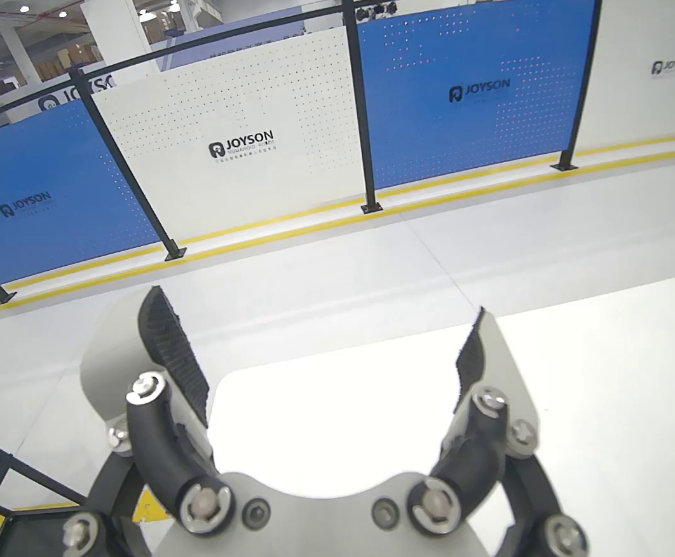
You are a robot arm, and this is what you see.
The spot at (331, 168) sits 2.0m from the camera.
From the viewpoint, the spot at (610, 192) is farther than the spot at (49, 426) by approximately 0.6m.
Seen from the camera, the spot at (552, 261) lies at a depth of 1.4m.
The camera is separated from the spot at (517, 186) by 2.0m.
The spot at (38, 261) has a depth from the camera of 1.9m.
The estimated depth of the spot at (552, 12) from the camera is 1.7m.
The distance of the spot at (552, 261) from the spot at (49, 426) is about 2.4m.
